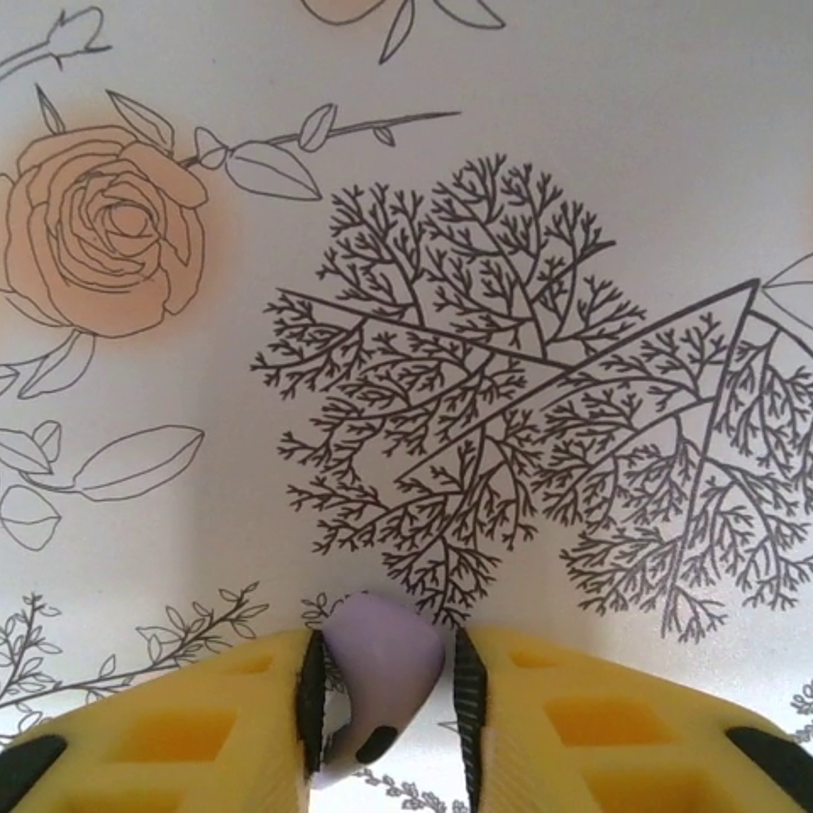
How far away from the fingertips is the seated earbud @ (387,652)?
0.6 cm
